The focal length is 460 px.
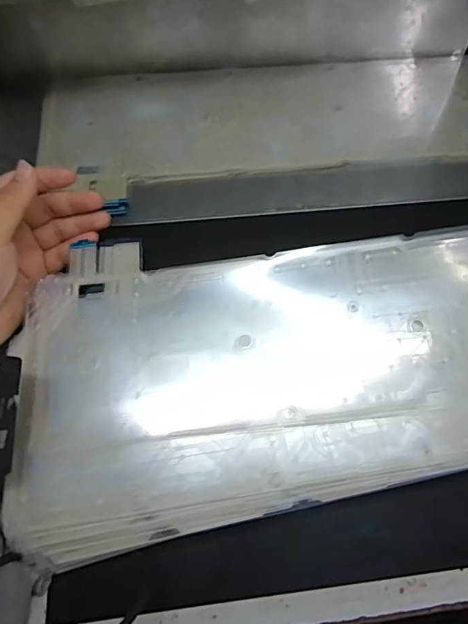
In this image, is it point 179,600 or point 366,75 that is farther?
point 366,75

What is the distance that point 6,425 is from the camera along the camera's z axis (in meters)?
0.297

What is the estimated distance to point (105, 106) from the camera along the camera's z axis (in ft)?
1.488

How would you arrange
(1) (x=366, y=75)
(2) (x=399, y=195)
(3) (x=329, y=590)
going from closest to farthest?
(3) (x=329, y=590) → (2) (x=399, y=195) → (1) (x=366, y=75)

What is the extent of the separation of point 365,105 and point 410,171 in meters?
0.084

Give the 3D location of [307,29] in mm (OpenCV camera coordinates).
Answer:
(72, -268, 432)

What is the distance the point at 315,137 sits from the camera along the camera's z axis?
426 millimetres

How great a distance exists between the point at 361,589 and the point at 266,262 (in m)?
0.231

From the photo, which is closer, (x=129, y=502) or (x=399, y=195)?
(x=129, y=502)

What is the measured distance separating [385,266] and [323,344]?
0.073m

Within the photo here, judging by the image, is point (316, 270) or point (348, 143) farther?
point (348, 143)

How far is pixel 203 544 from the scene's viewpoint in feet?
1.050

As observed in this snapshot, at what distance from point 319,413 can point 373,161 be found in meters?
0.243

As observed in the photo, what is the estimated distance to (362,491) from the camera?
0.970 feet

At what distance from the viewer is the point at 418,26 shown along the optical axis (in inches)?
16.62

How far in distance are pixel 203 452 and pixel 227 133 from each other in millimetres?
288

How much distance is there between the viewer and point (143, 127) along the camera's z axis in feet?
1.453

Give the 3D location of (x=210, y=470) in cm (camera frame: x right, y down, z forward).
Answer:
(-1.4, 10.4, 30.8)

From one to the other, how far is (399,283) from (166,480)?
0.209m

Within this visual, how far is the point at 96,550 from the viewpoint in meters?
0.303

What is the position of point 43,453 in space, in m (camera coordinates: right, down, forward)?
(-0.122, 0.092, 0.320)

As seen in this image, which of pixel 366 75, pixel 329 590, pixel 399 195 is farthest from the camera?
pixel 366 75

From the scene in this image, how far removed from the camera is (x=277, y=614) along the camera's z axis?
298 millimetres
